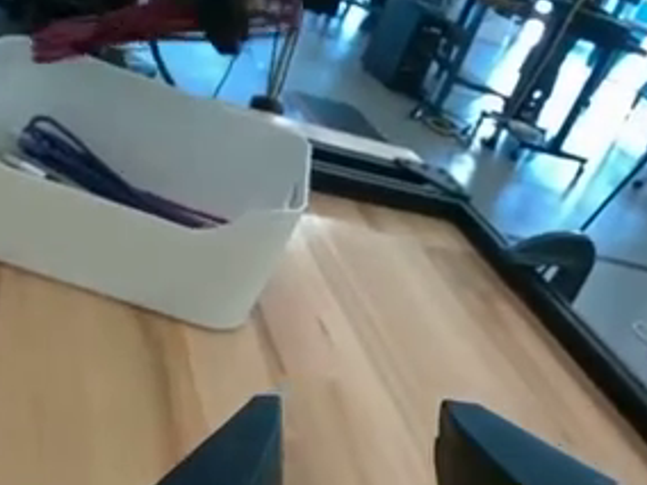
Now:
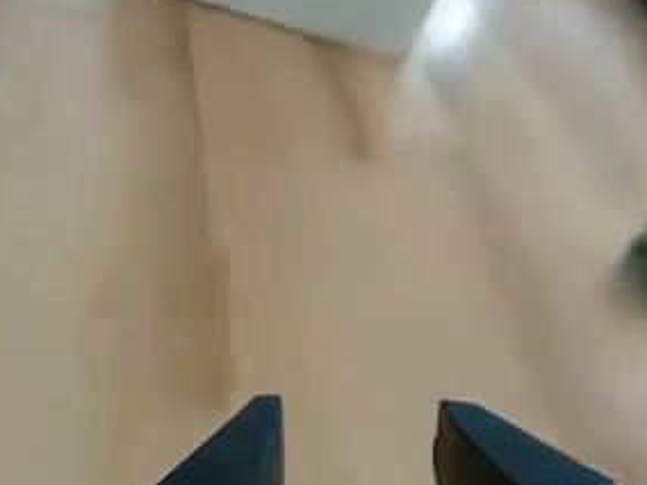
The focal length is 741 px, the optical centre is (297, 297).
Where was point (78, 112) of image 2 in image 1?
out of view
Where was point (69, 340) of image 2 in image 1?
out of view
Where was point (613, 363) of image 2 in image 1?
out of view
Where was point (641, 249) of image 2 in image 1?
out of view
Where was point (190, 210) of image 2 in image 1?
out of view
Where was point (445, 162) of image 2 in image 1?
hidden
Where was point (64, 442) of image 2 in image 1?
out of view
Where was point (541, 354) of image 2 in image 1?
out of view
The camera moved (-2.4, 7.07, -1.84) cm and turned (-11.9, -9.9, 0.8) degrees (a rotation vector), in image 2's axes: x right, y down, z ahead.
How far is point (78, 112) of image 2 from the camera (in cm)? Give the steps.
Same point in image 1: out of view, so can't triangulate
Depth ≈ 31.3 cm
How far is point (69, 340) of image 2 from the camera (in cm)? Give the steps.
Same point in image 1: out of view, so can't triangulate
Depth ≈ 22.7 cm
